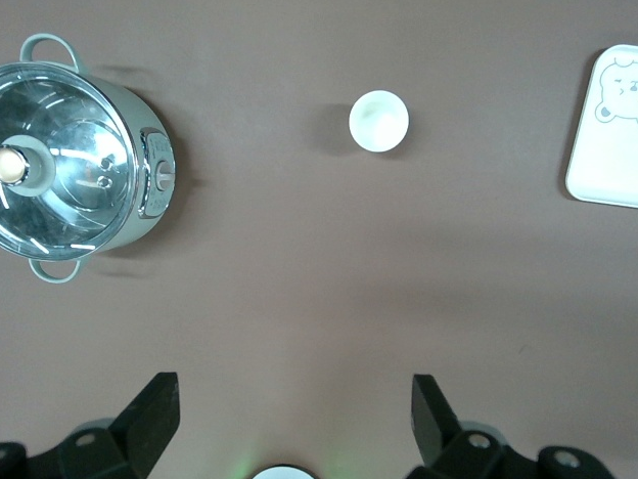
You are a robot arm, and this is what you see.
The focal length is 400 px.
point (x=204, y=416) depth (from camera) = 27.0in
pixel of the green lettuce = No green lettuce in this image
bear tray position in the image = (x=608, y=129)
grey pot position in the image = (x=67, y=160)
